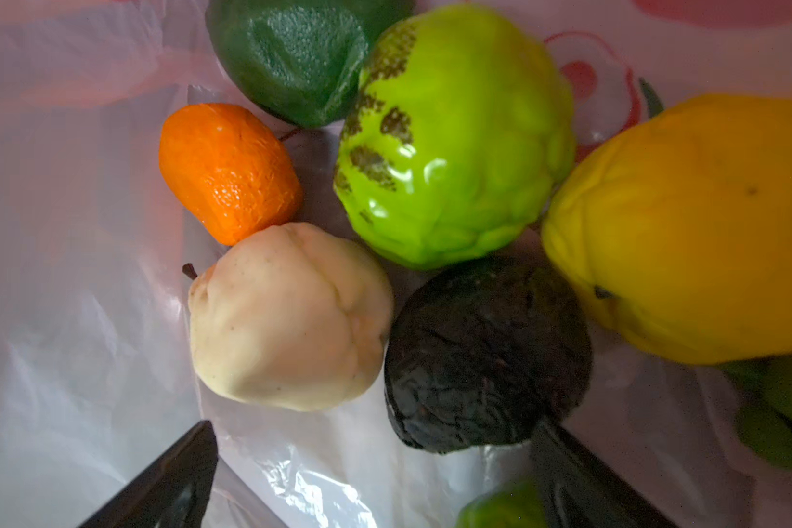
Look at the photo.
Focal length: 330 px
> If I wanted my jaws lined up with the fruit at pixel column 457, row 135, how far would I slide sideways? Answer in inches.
Right 0.9 in.
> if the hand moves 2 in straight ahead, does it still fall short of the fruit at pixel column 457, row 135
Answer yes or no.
No.
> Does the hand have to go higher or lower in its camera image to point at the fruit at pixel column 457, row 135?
Up.
